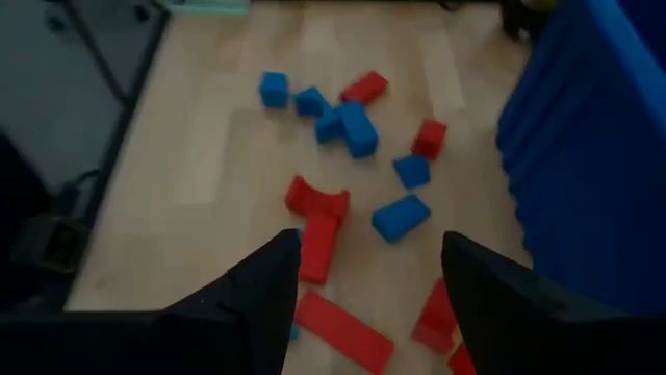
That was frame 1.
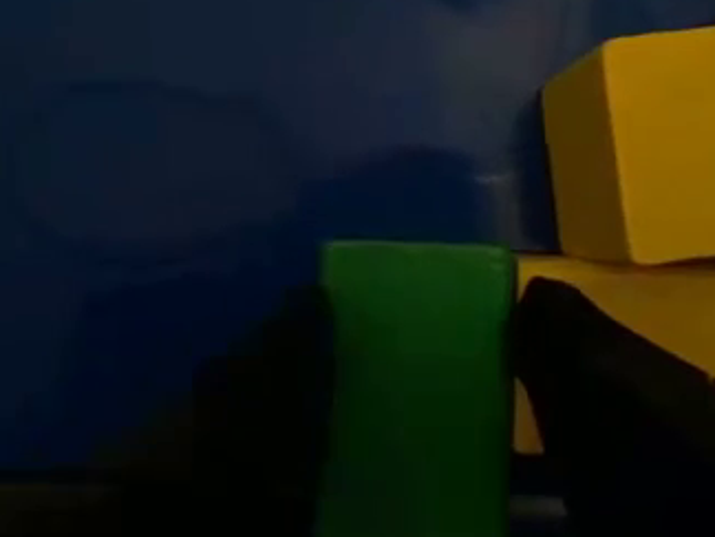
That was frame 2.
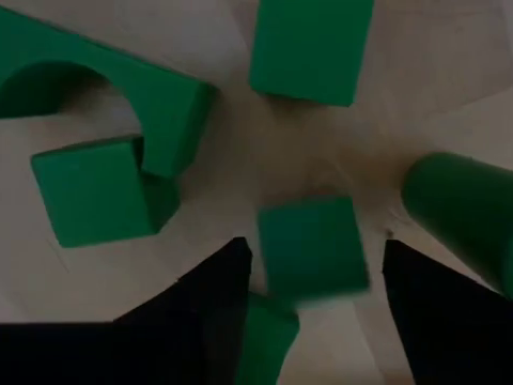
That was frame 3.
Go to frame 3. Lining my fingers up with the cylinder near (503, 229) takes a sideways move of 0.04 m right.
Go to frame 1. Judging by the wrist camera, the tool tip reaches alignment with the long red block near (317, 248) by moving down.
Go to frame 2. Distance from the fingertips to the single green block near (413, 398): 0.02 m.
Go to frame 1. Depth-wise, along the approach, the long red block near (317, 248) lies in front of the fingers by 0.18 m.
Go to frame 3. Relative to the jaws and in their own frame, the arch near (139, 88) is 0.05 m left, 0.05 m up and 0.00 m forward.
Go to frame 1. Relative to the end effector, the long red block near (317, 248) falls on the left.
